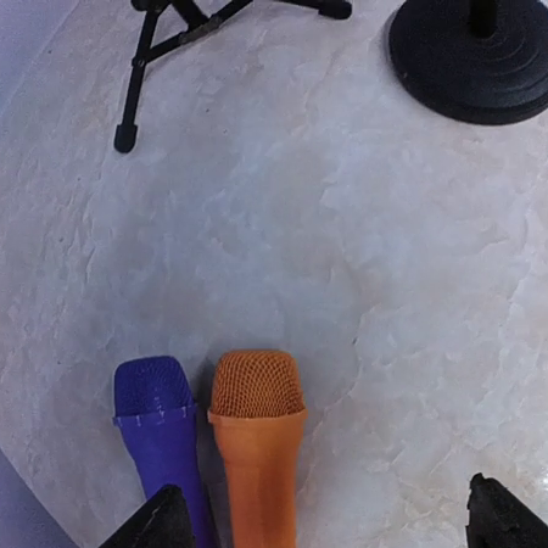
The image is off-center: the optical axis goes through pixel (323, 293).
<question>Assuming camera axes x right, y down, z forward, what's the position vector of the orange microphone with respect to the gripper fingertips, in mm?</question>
<answer>(-32, 4, 95)</answer>
